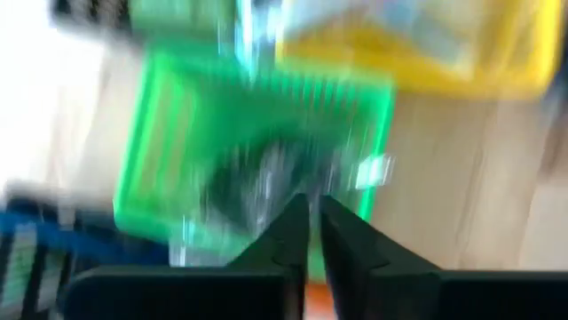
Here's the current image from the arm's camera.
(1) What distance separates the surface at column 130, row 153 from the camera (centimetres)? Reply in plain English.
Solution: Looking through the camera, the surface at column 130, row 153 is about 17.5 centimetres away.
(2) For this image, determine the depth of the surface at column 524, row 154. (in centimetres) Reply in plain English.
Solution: From the lens, the surface at column 524, row 154 is about 20.8 centimetres away.
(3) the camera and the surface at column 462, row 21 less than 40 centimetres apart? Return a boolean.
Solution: True
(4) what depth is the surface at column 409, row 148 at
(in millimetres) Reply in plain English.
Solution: The camera sees the surface at column 409, row 148 at a depth of 216 millimetres.
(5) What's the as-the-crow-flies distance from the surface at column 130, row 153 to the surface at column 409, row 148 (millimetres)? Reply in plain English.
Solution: Measured in 3D, the distance from the surface at column 130, row 153 to the surface at column 409, row 148 is 193 millimetres.
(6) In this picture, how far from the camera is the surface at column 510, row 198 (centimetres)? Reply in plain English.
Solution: Looking through the camera, the surface at column 510, row 198 is about 20.8 centimetres away.
